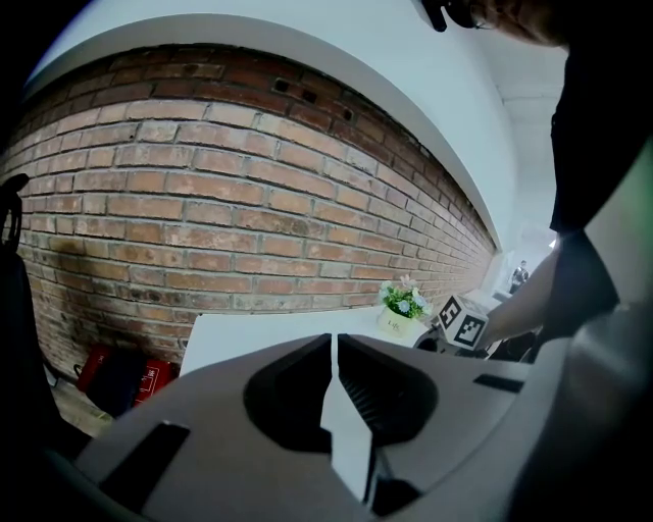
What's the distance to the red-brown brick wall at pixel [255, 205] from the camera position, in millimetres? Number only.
341

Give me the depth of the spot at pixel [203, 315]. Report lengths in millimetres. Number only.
349

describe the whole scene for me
a gripper with dark fingertips points toward a white table set against a brick wall. a little potted plant and a cube with black and white patterns are at the far side, and a person in dark clothes is partly in view on the right. there's also something red and something dark down on the left near the floor.

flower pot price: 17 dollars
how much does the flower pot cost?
17 dollars

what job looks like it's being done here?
it looks like the gripper is being held over a white table, maybe to handle something there, but the exact task isn't clear.

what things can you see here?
there's a brick wall, a white table, a small potted plant with flowers, a cube with black and white marker patterns, a red item on the floor, the gripper and part of a person.

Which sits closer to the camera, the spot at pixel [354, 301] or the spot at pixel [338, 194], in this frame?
spot at pixel [338, 194]

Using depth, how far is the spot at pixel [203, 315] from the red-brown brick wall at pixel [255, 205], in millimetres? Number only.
337

